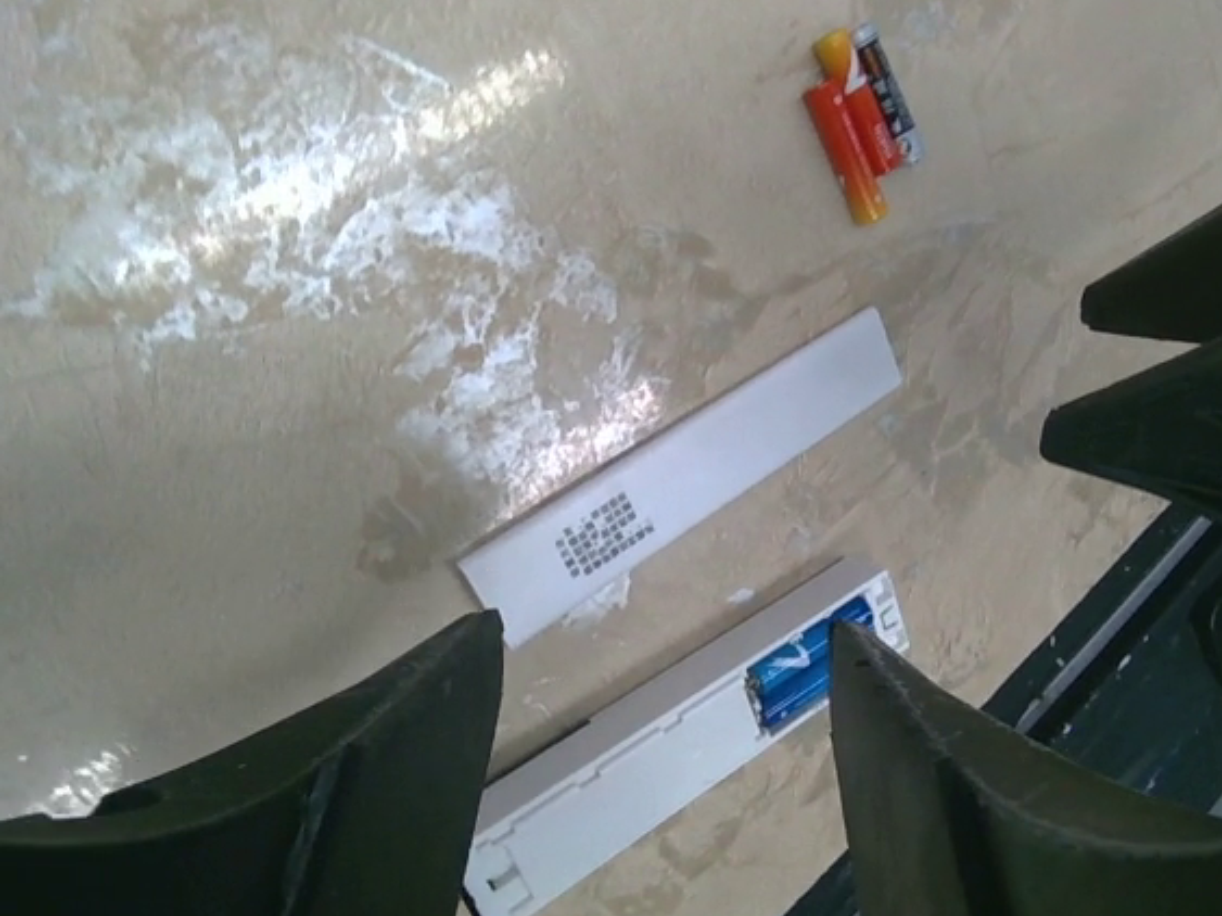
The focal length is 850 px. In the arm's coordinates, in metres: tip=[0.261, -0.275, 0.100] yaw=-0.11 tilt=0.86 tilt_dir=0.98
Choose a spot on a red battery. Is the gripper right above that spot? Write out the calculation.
Red battery: at (828, 105)
Going straight down, the gripper lands at: (523, 554)
Offset right in the image ≈ 0.091 m
Offset up in the image ≈ 0.126 m
Image right, in the arm's axes = (cos(yaw), sin(yaw)) = (cos(-0.11), sin(-0.11)) = (0.994, -0.110)
Image up, in the arm's axes = (-sin(yaw), cos(yaw)) = (0.110, 0.994)
Move = offset right × image right + offset up × image up = 0.091 × (0.994, -0.110) + 0.126 × (0.110, 0.994) = (0.104, 0.115) m
Target = tip + move = (0.261, -0.275) + (0.104, 0.115) = (0.365, -0.160) m
Length of the move = √(0.104² + 0.115²) = 0.155 m
Lined up (within 0.02 m)? 0.155 ≥ 0.02, so no
